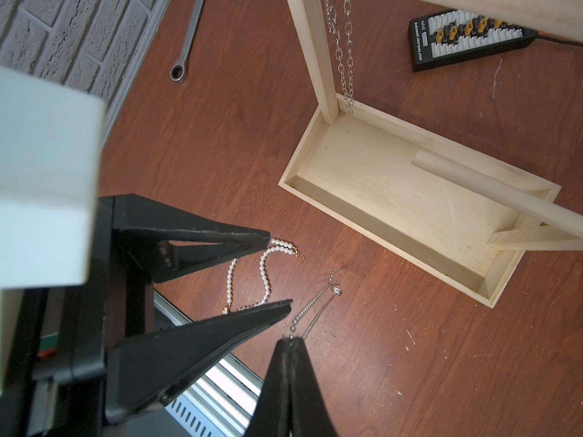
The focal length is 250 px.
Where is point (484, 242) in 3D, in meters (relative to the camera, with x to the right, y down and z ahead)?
(0.253, 0.029, 0.321)

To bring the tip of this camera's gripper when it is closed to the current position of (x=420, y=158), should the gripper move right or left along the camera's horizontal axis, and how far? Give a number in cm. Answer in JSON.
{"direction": "right", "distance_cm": 11.2}

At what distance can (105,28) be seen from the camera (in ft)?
1.60

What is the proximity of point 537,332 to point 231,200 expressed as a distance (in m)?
0.45

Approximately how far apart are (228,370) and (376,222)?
31.7 centimetres

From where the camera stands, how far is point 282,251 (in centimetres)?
38.5

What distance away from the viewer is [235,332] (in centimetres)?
12.1

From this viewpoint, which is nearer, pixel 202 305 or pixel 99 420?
pixel 99 420

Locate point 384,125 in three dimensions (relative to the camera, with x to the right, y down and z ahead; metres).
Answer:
(0.132, -0.123, 0.346)

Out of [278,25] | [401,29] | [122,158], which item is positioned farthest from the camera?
[122,158]

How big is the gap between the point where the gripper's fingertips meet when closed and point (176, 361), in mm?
54

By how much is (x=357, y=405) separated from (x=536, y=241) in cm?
28.9

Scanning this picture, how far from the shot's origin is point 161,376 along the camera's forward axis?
0.10 m

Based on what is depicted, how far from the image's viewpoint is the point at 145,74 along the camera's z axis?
19.08 inches

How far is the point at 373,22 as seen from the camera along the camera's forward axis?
381 mm

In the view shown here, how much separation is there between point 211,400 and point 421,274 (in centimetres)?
37.1

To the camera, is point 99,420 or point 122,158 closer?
point 99,420

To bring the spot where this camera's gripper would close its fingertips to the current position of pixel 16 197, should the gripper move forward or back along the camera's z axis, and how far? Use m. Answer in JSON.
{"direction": "back", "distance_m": 0.056}

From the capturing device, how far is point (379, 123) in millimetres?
347

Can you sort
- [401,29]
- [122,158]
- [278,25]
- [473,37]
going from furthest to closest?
[122,158] > [278,25] > [401,29] > [473,37]

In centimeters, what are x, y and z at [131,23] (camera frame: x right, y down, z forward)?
(-33.8, -38.6, 51.2)

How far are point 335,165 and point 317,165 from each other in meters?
0.03

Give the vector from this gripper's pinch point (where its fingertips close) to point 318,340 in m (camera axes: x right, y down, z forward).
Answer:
(0.039, 0.119, 0.271)

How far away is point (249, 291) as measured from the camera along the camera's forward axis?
397 millimetres

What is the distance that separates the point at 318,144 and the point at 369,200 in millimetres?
114

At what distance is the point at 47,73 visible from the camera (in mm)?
446

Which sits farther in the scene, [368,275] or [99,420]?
[368,275]
